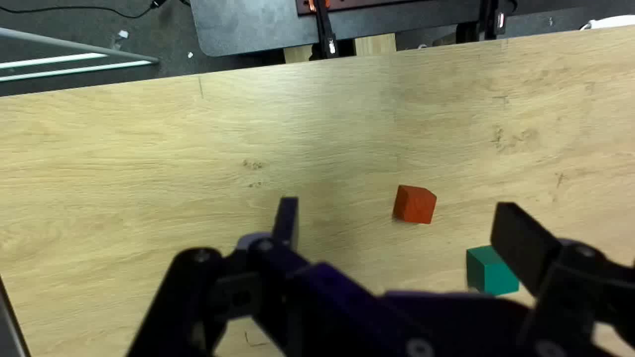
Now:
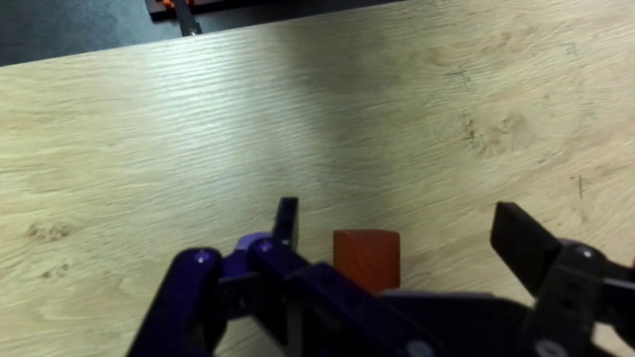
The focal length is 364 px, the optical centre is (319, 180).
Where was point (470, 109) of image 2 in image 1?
[502, 122]
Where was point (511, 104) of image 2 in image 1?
[532, 122]
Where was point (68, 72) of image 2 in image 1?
[268, 77]
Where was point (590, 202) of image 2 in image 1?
[562, 190]
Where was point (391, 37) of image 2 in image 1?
[463, 68]
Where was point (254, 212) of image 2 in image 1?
[356, 168]
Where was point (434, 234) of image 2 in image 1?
[456, 195]
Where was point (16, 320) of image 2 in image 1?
[235, 205]
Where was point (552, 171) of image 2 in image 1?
[544, 168]
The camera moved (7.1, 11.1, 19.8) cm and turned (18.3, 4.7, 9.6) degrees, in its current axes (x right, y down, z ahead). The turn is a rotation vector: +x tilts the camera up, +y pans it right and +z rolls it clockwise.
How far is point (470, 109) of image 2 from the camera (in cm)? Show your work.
Match in image 1: (502, 122)
Lens distortion: small
Without the rotation = (502, 122) rotated by (-18.3, -4.7, -9.6) degrees = (462, 213)
Shift in y = 213 − 109 = 104 px
Pixels from centre = 213 − 180 = 33 px
Depth = (focal length × move down − pixels from centre × move ahead) ÷ shift = (364 × 11.1 − 33 × 19.8) ÷ 104 = (4040.4 − 653.4) ÷ 104 = 3387 ÷ 104 = 32.6 cm
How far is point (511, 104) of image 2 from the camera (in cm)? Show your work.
Match in image 1: (532, 122)
Lens distortion: small
Without the rotation = (532, 122) rotated by (-18.3, -4.7, -9.6) degrees = (489, 208)
Shift in y = 208 − 104 = 104 px
Pixels from centre = 208 − 180 = 28 px
Depth = (focal length × move down − pixels from centre × move ahead) ÷ shift = (364 × 11.1 − 28 × 19.8) ÷ 104 = (4040.4 − 554.4) ÷ 104 = 3486 ÷ 104 = 33.5 cm
